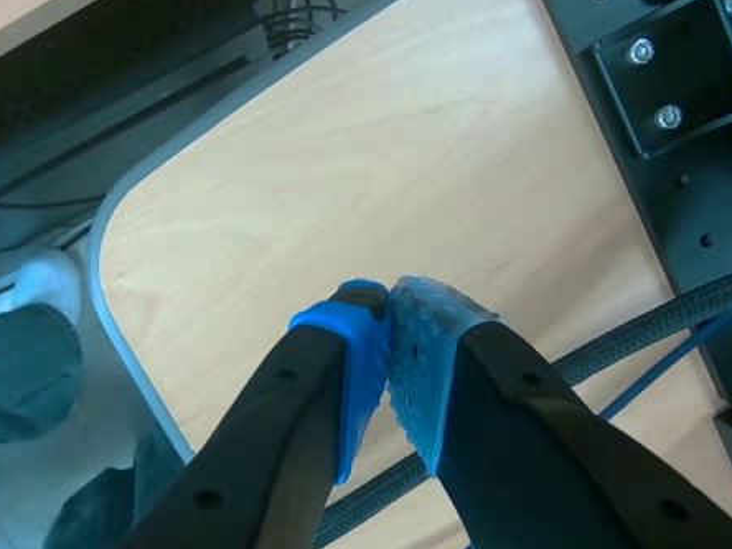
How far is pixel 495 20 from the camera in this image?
28.8cm

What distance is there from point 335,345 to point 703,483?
30.8cm

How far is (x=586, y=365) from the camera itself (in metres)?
0.30

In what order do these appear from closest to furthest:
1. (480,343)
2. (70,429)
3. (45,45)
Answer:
(480,343), (45,45), (70,429)

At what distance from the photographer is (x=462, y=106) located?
0.956 feet

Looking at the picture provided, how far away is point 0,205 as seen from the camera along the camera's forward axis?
511mm

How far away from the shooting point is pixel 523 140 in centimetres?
29.6

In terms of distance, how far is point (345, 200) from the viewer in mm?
292

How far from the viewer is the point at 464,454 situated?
0.10 metres

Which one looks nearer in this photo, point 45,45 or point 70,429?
point 45,45

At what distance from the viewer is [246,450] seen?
0.241 ft

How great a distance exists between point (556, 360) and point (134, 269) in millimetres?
201

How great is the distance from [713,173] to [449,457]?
0.25m

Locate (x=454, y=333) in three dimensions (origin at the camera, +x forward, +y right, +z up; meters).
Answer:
(0.103, 0.014, -0.009)

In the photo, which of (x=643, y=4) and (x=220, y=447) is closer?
(x=220, y=447)

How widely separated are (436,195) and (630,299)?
10.5 centimetres

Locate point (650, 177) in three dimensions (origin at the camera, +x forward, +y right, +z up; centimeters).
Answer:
(29.5, 12.6, 4.3)

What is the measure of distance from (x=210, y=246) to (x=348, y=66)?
100 mm

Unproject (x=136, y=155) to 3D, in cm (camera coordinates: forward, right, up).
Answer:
(63.2, -22.8, 11.8)

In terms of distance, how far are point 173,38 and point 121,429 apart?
29.78 inches

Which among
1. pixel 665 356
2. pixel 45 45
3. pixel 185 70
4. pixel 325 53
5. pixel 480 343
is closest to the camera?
pixel 480 343

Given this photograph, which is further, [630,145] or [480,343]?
[630,145]

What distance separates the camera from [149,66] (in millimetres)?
440
